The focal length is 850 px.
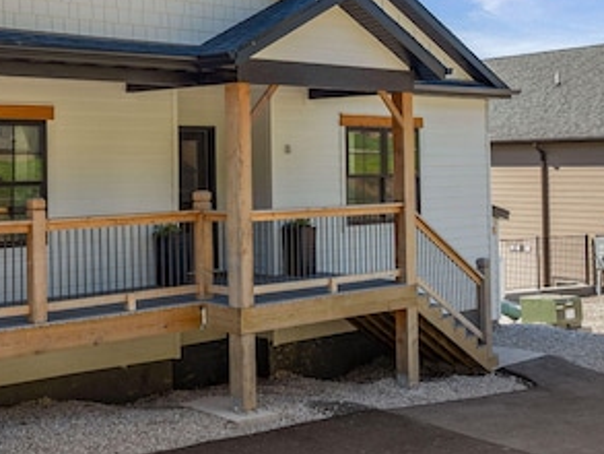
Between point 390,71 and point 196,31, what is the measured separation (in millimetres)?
2822

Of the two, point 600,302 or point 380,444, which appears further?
point 600,302

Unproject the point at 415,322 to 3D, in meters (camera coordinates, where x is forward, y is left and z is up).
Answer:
(12.79, -1.57, -1.34)

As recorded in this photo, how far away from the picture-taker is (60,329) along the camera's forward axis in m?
9.04

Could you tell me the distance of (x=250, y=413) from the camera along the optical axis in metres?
10.6

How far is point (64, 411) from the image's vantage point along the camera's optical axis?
1024 cm

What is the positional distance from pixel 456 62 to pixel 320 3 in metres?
5.89

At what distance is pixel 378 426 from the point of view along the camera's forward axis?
10.6 meters

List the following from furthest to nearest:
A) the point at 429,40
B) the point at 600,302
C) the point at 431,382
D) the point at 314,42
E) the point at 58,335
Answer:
the point at 600,302, the point at 429,40, the point at 431,382, the point at 314,42, the point at 58,335

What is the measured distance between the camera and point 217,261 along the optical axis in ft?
42.4

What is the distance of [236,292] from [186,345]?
2267 millimetres

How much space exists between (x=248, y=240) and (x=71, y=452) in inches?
125

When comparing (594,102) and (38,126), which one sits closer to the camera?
(38,126)

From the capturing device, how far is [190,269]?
11930 millimetres

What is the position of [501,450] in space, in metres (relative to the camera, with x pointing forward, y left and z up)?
(9.97, -2.11, -2.39)

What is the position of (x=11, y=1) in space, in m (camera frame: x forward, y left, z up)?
(9.92, 3.60, 2.80)

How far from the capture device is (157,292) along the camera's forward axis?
400 inches

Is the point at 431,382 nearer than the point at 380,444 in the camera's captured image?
No

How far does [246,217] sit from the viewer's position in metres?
10.2

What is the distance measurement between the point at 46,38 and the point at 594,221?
1844 cm

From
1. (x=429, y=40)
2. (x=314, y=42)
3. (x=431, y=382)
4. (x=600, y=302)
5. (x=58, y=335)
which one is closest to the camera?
(x=58, y=335)

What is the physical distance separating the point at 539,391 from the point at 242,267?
17.1ft

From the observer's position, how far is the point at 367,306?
1197 centimetres
